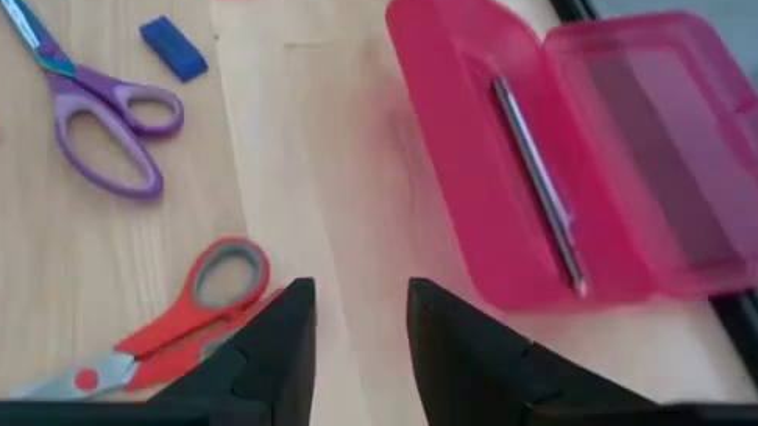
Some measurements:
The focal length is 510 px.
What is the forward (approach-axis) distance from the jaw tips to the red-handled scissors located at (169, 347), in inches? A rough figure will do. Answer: 5 in.
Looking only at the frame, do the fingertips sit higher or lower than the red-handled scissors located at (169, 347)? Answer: Higher.
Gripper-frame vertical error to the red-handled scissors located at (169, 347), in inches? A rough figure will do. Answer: 4 in down.
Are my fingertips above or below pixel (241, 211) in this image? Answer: Below.
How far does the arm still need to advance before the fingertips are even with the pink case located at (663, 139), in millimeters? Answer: 272 mm.
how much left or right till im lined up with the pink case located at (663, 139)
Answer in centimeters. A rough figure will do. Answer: 25 cm to the right.
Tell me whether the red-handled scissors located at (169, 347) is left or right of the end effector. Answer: Left.
